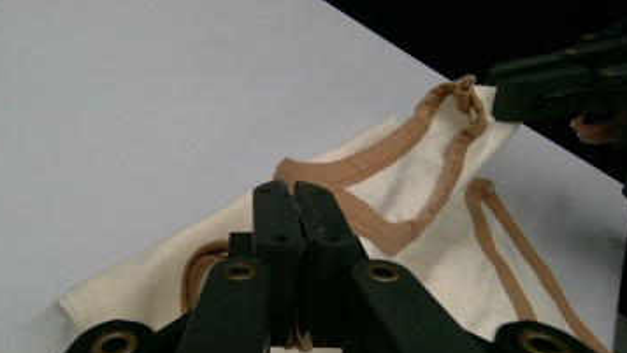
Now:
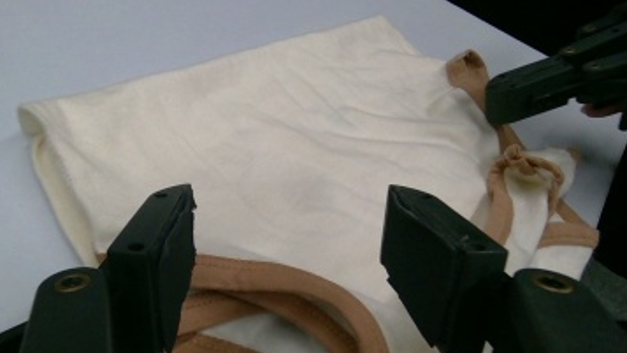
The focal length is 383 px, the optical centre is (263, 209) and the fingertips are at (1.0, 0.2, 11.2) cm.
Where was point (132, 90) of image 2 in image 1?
[163, 251]
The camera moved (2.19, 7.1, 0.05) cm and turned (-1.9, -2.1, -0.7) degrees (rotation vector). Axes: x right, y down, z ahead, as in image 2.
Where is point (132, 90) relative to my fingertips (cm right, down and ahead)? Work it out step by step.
Match in image 1: (163, 251)
Lens distortion: small
With the camera's turn undone = (163, 251) rotated by (1.9, 2.1, 0.7) degrees = (178, 237)
Disparity in y = 237 − 90 = 147 px
Pixels from centre = 237 − 209 = 28 px
Depth = (focal length × move down − pixels from centre × move ahead) / disparity = (383 × 7.1 − 28 × 0.05) / 147 = (2719.3 − 1.4) / 147 = 2717.9 / 147 = 18.5 cm
Right of the camera = (x − centre x) × depth / focal length = (132 − 263) × 18.5 / 383 = -6.3 cm
Down from the camera = (y − centre y) × depth / focal length = (90 − 209) × 18.5 / 383 = -5.7 cm
Offset = (right, down, depth) − fingertips = (-6.3, -5.7, 18.5) − (1.0, 0.2, 11.2) = (-7.3, -5.9, 7.3) cm
Between the fingers? no
